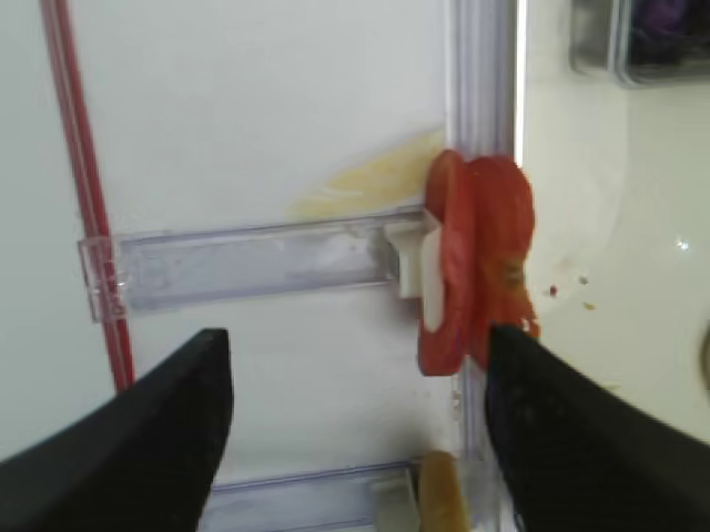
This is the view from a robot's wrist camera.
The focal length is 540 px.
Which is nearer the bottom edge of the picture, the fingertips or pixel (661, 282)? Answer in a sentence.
The fingertips are closer to the bottom edge than pixel (661, 282).
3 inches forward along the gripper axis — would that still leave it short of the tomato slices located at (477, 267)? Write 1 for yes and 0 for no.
1
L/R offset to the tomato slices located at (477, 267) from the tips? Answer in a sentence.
The off-center distance of the tomato slices located at (477, 267) from the gripper centerline is 1.9 inches to the right.
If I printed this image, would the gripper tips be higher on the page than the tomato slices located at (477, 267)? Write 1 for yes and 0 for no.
0.
